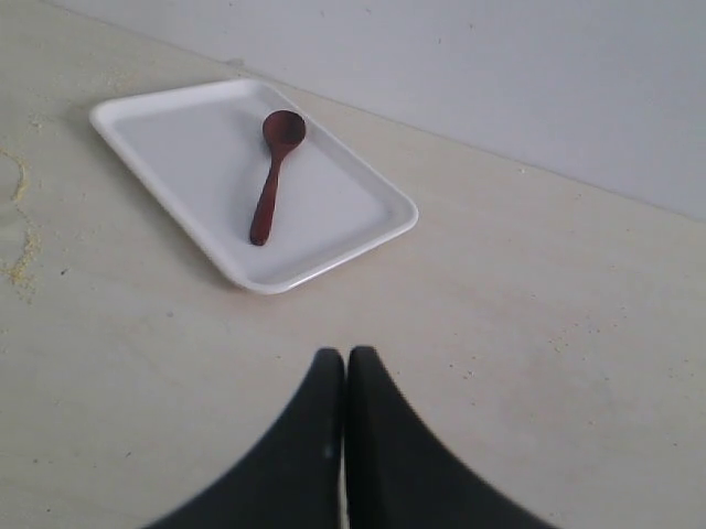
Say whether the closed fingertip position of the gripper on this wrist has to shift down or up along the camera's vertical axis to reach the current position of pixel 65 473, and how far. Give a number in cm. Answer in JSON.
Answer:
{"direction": "down", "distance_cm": 8.2}

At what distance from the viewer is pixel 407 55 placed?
572 millimetres

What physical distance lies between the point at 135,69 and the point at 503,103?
0.386 metres

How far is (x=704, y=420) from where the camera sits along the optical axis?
405 millimetres

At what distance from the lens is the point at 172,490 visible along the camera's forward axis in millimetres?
277

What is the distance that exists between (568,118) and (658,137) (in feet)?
0.304

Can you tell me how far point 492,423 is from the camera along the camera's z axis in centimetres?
35.5

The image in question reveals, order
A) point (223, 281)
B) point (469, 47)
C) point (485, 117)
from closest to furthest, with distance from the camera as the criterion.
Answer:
point (223, 281) < point (469, 47) < point (485, 117)

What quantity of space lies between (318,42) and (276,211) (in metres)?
0.230

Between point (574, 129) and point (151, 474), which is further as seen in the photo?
point (574, 129)

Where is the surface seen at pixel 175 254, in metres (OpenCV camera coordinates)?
(-0.127, 0.009, 0.394)

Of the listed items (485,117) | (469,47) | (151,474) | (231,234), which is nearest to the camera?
(151,474)

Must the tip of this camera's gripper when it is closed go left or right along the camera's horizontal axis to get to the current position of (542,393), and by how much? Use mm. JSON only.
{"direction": "right", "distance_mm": 135}

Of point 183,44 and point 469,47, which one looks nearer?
point 469,47

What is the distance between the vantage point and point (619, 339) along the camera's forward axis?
1.467 ft

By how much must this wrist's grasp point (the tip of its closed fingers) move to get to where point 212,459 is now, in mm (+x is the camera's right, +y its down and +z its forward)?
(-74, 85, 173)

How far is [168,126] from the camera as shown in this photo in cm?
50.5

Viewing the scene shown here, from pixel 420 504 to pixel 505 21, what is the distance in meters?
0.546

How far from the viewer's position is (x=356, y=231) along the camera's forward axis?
460 mm

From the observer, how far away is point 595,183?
0.621m

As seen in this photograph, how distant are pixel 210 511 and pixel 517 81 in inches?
22.55

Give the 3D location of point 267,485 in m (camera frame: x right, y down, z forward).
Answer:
(-0.010, 0.030, 0.068)

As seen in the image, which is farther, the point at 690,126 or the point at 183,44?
the point at 183,44

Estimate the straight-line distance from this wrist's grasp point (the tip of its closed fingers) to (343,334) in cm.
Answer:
26.0

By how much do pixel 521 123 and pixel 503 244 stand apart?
0.165 metres

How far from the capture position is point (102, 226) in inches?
15.60

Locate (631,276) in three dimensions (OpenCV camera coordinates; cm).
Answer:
(26.4, 3.2, 51.7)
